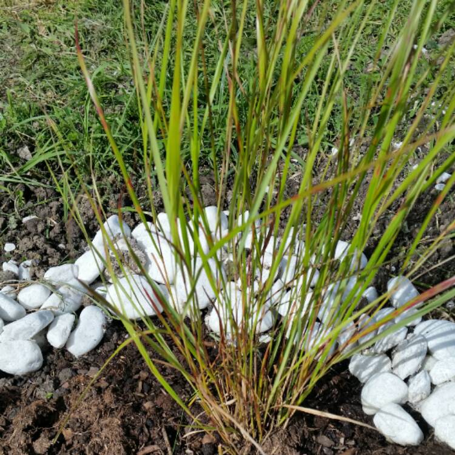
> What is the distance between the camera and the small stone in soil located at (87,331) (centimeters)?
About 112 centimetres.
> Can you estimate how long the small stone in soil located at (87,331) is (centimeters)?
About 7 centimetres.
